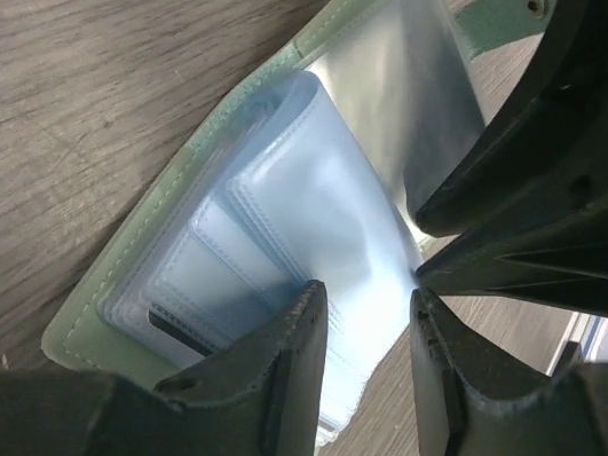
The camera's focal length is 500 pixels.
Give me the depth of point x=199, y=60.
Roughly 134 millimetres.
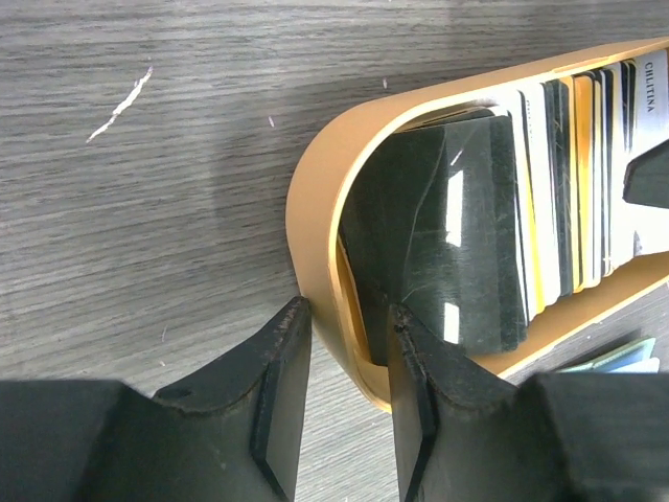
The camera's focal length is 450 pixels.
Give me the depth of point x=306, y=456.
Roughly 188 millimetres.
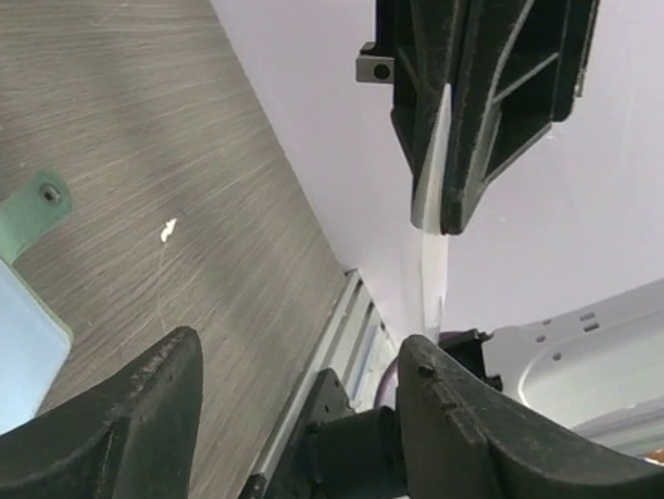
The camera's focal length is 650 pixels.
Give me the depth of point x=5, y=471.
Roughly 68 millimetres.
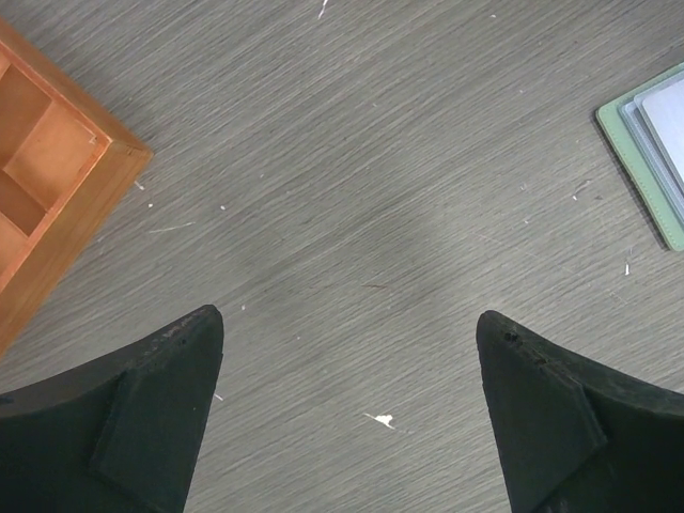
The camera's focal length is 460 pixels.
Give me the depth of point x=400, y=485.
Roughly 323 millimetres.
